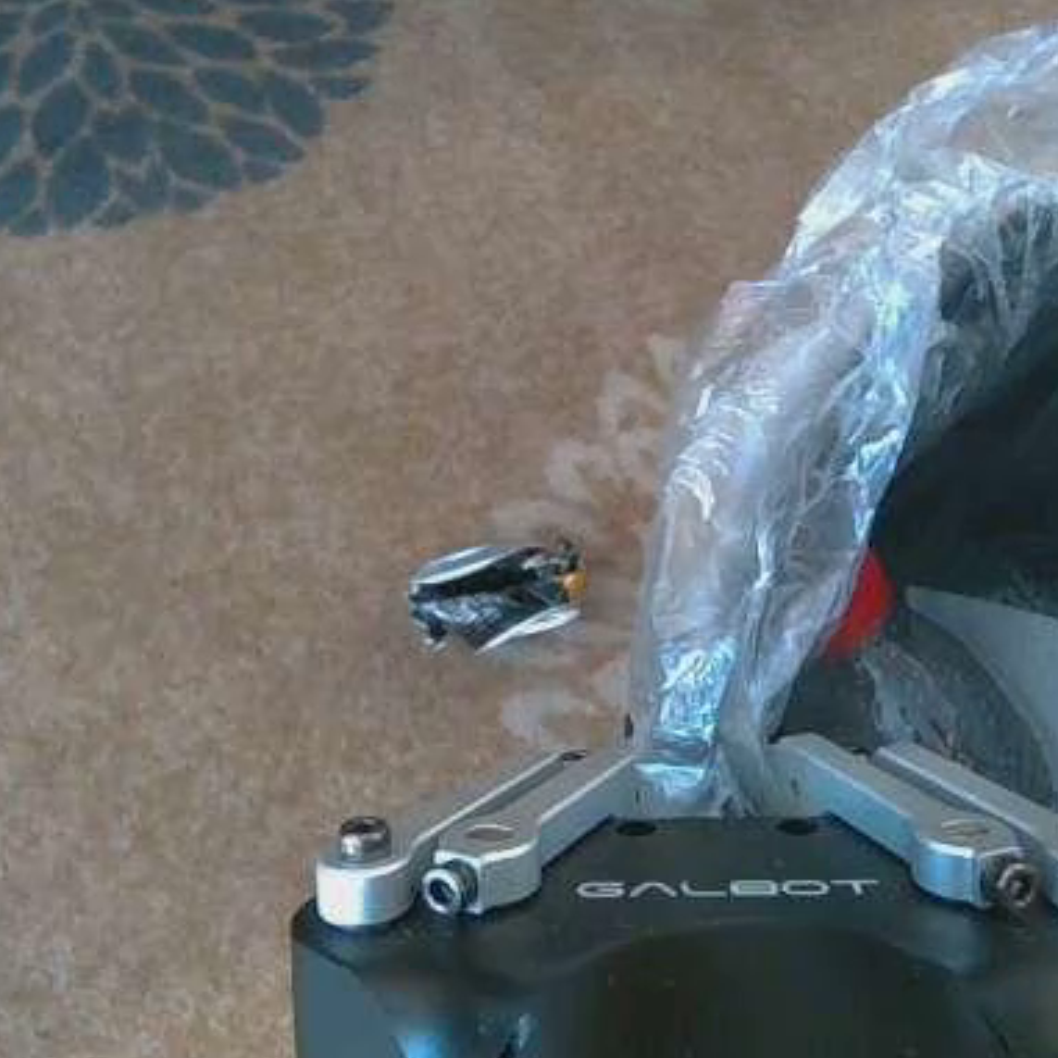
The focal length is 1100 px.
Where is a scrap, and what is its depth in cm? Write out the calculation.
Pixel: (495, 592)
Opposite edges: (409, 602), (581, 594)
Size in pixels = √((581 - 409)² + (602 - 594)²) = 172 px
Physical size ≈ 7.6 cm
Distance = focal length × physical size / size in pixels = 1100 × 7.6 / 172 = 48.6 cm
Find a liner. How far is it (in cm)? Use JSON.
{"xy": [909, 292], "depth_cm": 16.6}
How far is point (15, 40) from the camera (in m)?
0.638
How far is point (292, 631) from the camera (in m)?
0.508
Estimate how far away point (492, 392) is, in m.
0.583
